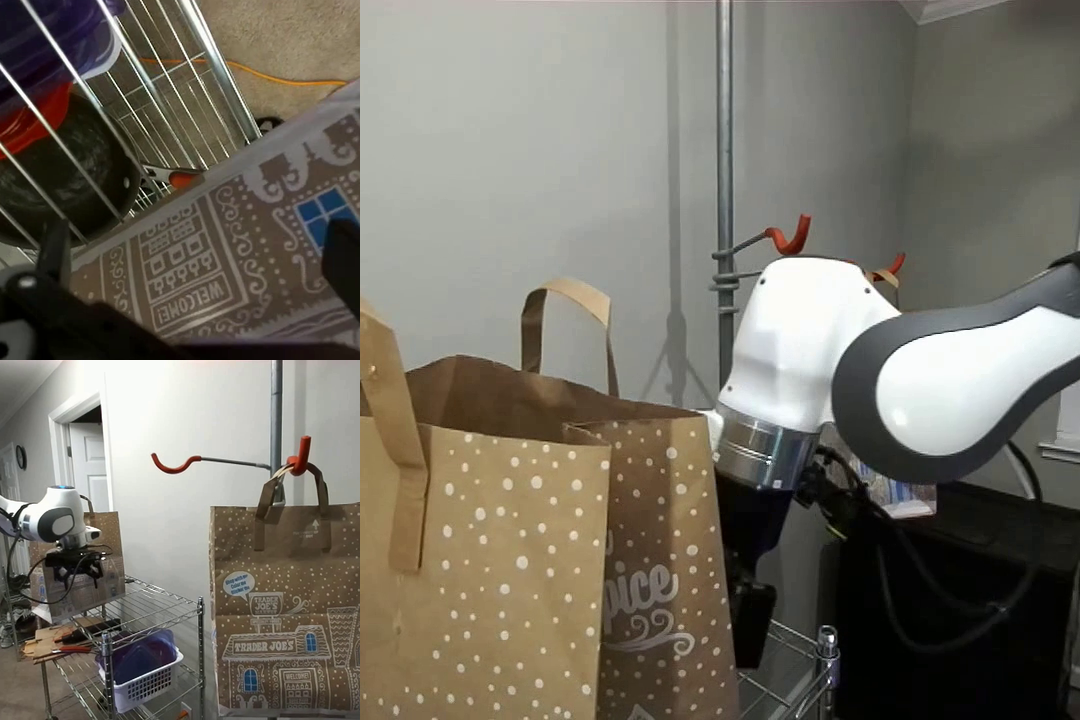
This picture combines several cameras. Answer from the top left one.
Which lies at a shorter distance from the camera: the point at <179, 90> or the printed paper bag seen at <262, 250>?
The printed paper bag seen at <262, 250>.
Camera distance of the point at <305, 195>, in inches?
9.3in.
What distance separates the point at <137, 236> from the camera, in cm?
28.6cm.
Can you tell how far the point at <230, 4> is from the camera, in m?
1.260m.
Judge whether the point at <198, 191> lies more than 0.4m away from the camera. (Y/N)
N.
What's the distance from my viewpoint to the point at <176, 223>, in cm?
27.3cm.
